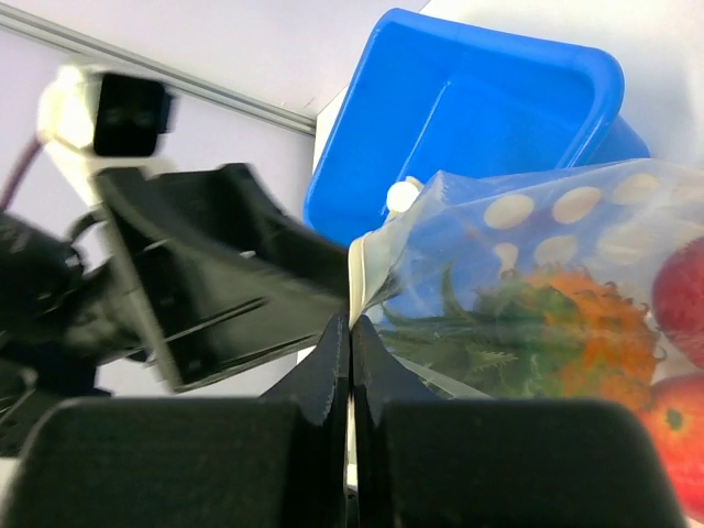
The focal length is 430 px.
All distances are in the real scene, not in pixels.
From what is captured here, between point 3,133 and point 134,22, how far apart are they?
291 millimetres

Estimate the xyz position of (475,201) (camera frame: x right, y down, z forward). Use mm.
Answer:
(54, -31, 196)

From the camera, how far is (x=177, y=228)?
18.0 cm

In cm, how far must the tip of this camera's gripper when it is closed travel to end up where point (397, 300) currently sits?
2.1

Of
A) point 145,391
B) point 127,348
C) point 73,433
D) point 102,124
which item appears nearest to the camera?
point 73,433

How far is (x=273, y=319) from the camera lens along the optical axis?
0.173m

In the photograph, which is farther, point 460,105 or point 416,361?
point 460,105

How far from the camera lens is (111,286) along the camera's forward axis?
0.716 feet

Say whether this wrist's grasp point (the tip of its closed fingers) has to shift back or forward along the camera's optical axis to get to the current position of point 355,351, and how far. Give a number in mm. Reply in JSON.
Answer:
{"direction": "back", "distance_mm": 40}

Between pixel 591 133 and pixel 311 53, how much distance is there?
0.684m

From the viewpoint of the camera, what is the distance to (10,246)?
20.7 cm

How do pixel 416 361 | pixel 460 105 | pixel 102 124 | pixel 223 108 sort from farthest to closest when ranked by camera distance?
1. pixel 223 108
2. pixel 460 105
3. pixel 102 124
4. pixel 416 361

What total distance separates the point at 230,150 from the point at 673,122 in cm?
79.5

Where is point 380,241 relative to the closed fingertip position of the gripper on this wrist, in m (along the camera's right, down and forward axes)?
(0.011, -0.030, 0.013)

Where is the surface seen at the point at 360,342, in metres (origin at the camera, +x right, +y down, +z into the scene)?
(0.001, 0.019, 0.114)

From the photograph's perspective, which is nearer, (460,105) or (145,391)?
(460,105)

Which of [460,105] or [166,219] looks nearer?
[166,219]

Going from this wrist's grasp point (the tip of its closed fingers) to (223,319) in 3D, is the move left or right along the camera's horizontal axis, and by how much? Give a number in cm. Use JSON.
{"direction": "left", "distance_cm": 5.4}

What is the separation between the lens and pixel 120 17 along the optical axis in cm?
74.0

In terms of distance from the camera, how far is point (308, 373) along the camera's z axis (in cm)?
9.3

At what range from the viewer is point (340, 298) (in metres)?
0.164

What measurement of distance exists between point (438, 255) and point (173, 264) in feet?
0.374

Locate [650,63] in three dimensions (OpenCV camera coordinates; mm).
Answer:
(251, -176, 364)

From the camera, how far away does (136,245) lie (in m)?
0.183

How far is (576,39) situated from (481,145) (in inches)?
5.55

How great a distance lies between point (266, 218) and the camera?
228 mm
